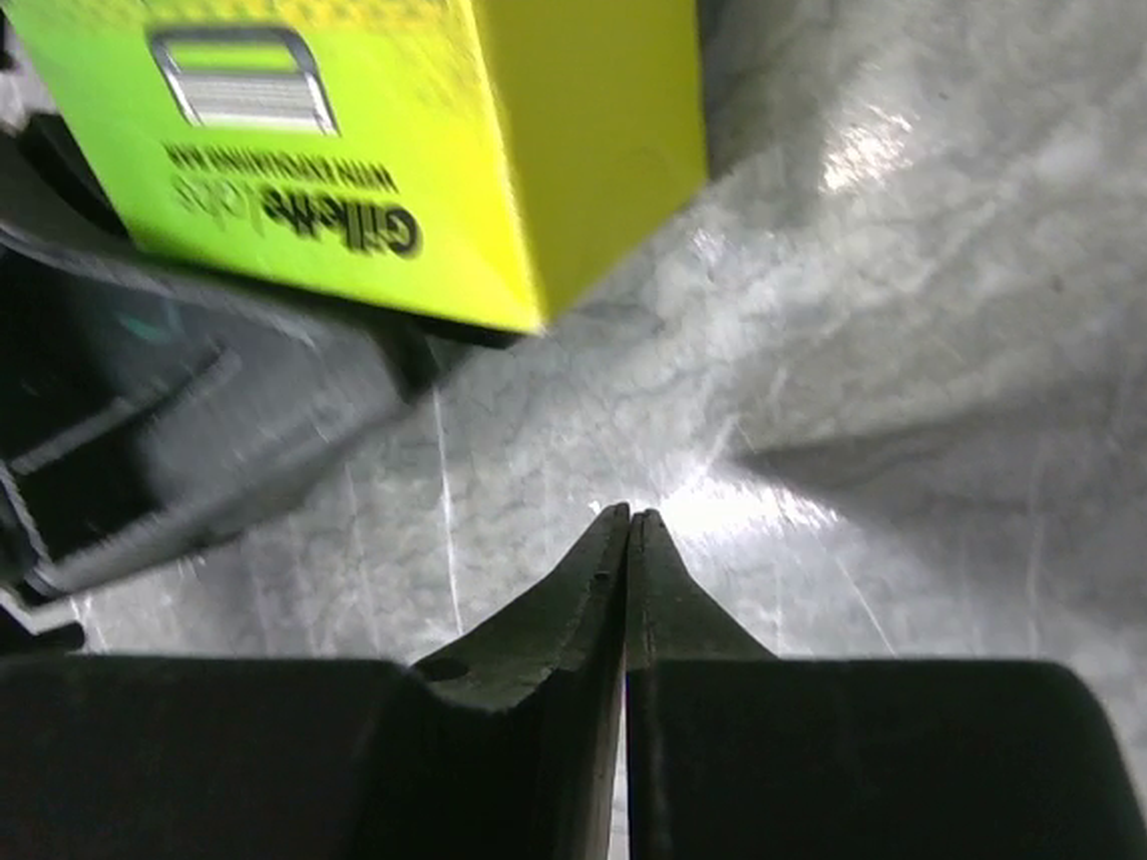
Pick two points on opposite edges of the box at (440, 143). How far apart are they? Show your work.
Real size ≈ 10.5 cm
Edge pixels: (81, 143), (702, 143)
Apparent size = 702 - 81 = 621 px
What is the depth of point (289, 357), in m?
0.132
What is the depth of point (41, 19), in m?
0.118
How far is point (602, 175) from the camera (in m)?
0.113
